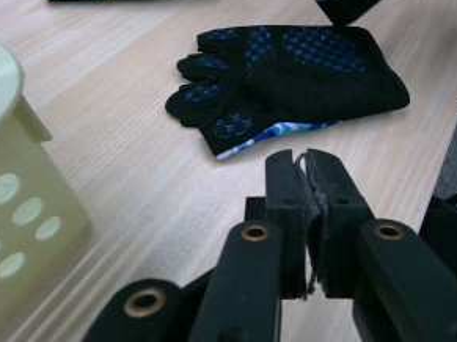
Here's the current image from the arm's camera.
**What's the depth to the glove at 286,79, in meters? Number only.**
0.182

